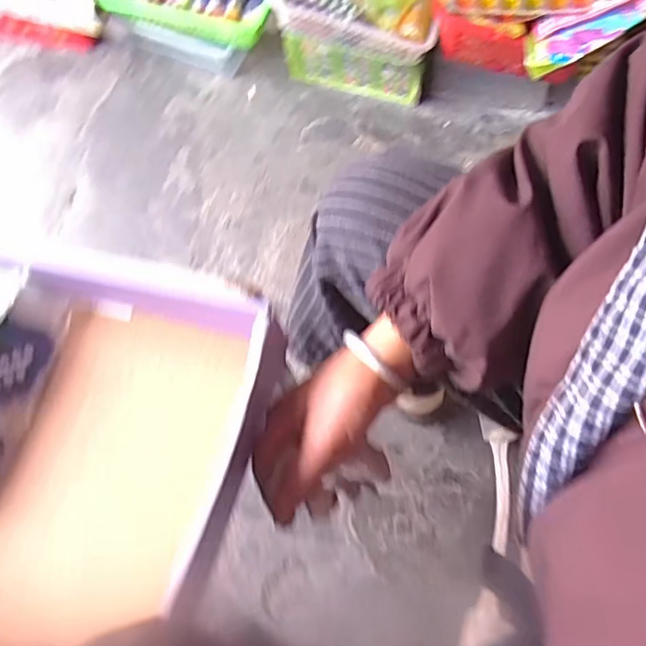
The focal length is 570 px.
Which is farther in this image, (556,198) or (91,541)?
(91,541)

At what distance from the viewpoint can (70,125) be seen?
3.608 feet

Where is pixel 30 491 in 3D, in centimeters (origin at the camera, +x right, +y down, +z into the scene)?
(-19.4, 11.2, 42.3)

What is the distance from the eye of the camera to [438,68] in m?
0.941

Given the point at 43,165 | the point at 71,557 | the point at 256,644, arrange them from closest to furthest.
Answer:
the point at 71,557, the point at 256,644, the point at 43,165

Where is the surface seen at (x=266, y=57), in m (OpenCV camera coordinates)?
(-0.098, -0.473, 0.997)

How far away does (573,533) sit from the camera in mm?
207

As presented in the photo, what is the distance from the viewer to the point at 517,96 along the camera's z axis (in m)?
0.965

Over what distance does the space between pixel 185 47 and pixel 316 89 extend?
0.236m

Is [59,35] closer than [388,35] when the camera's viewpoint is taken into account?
No

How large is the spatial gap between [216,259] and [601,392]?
2.554ft

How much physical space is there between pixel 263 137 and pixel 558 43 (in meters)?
0.500

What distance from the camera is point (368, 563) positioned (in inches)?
31.03

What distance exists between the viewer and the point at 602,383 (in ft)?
0.666

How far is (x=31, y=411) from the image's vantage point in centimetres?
43.4

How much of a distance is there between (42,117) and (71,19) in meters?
0.191

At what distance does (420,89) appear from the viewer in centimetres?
95.0

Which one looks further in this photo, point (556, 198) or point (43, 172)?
point (43, 172)

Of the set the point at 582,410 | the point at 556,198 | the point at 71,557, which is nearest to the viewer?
the point at 582,410

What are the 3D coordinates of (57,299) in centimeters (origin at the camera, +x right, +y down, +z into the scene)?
(-19.0, -1.9, 44.0)

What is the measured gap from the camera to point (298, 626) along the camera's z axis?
2.502 ft

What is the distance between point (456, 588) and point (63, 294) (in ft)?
1.992

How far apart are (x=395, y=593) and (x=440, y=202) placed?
59.5 centimetres
